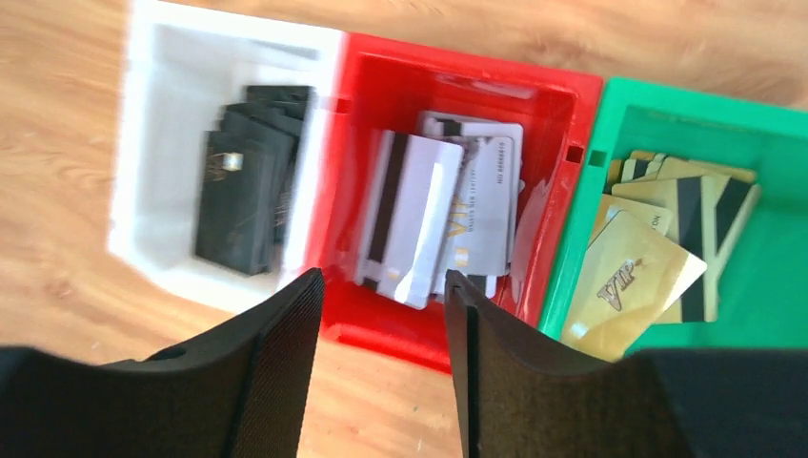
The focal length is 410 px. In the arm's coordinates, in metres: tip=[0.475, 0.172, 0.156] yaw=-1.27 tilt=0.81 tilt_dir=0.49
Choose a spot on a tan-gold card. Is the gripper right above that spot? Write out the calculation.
Tan-gold card: pixel (640, 271)
Where the gripper would land: (426, 244)
Error right in the picture ≈ 0.125 m
Error up in the picture ≈ -0.013 m
Picture right, in the arm's axes = (cos(yaw), sin(yaw)) = (cos(-1.27), sin(-1.27)) = (0.296, -0.955)
Picture up, in the arm's axes = (-sin(yaw), cos(yaw)) = (0.955, 0.296)
Move = error right × picture right + error up × picture up = 0.125 × (0.296, -0.955) + (-0.013) × (0.955, 0.296) = (0.025, -0.123) m
Target = tip + move = (0.475, 0.172) + (0.025, -0.123) = (0.500, 0.049) m
Length of the move = √(0.025² + (-0.123)²) = 0.126 m
Lined up (within 0.02 m)? 0.126 ≥ 0.02, so no
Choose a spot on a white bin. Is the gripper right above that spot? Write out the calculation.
White bin: pixel (203, 52)
Where the gripper would land: (426, 244)
Error right in the picture ≈ -0.131 m
Error up in the picture ≈ 0.117 m
Picture right, in the arm's axes = (cos(yaw), sin(yaw)) = (cos(-1.27), sin(-1.27)) = (0.296, -0.955)
Picture up, in the arm's axes = (-sin(yaw), cos(yaw)) = (0.955, 0.296)
Move = error right × picture right + error up × picture up = -0.131 × (0.296, -0.955) + 0.117 × (0.955, 0.296) = (0.073, 0.160) m
Target = tip + move = (0.475, 0.172) + (0.073, 0.160) = (0.548, 0.332) m
Length of the move = √(0.073² + 0.160²) = 0.176 m
Lined up (within 0.02 m)? 0.176 ≥ 0.02, so no
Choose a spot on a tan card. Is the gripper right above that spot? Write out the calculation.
Tan card: pixel (655, 215)
Where the gripper would land: (426, 244)
Error right in the picture ≈ 0.132 m
Error up in the picture ≈ 0.020 m
Picture right, in the arm's axes = (cos(yaw), sin(yaw)) = (cos(-1.27), sin(-1.27)) = (0.296, -0.955)
Picture up, in the arm's axes = (-sin(yaw), cos(yaw)) = (0.955, 0.296)
Move = error right × picture right + error up × picture up = 0.132 × (0.296, -0.955) + 0.020 × (0.955, 0.296) = (0.058, -0.120) m
Target = tip + move = (0.475, 0.172) + (0.058, -0.120) = (0.533, 0.052) m
Length of the move = √(0.058² + (-0.120)²) = 0.133 m
Lined up (within 0.02 m)? 0.133 ≥ 0.02, so no
